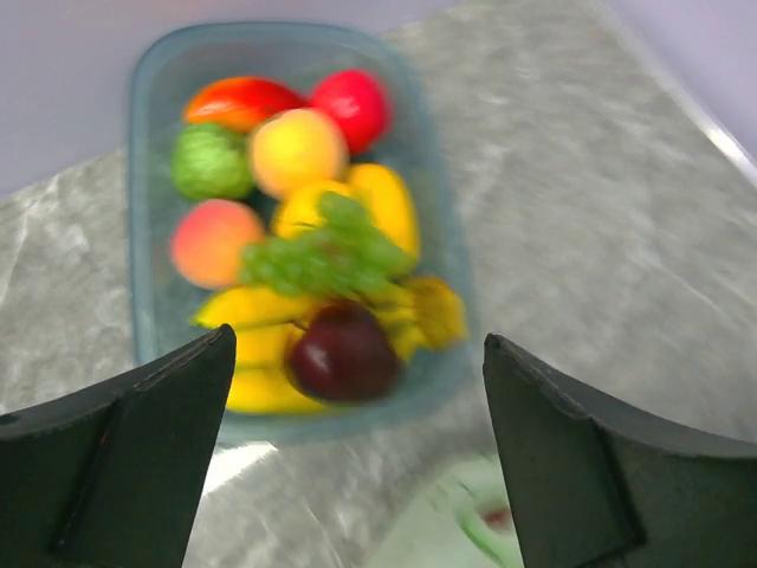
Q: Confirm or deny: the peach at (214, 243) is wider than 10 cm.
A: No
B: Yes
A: A
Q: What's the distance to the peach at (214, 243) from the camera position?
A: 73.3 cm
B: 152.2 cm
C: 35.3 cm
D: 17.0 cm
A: C
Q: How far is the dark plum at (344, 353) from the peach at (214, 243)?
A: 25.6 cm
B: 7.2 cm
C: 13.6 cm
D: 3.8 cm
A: C
